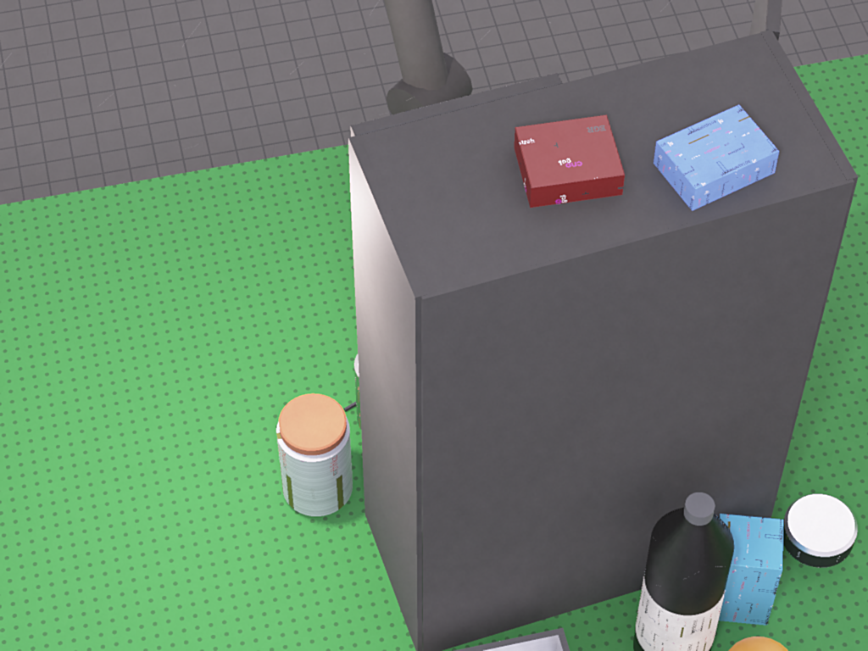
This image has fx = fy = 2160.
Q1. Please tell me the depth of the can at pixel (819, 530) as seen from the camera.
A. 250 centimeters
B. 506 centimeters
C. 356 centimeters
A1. A. 250 centimeters

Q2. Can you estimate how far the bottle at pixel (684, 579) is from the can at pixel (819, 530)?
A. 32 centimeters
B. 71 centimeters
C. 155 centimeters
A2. A. 32 centimeters

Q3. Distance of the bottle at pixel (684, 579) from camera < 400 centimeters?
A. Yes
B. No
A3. A. Yes

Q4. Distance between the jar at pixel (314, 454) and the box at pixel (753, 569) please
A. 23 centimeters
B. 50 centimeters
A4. B. 50 centimeters

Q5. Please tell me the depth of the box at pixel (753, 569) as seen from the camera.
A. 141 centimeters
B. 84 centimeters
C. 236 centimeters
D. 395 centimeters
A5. C. 236 centimeters

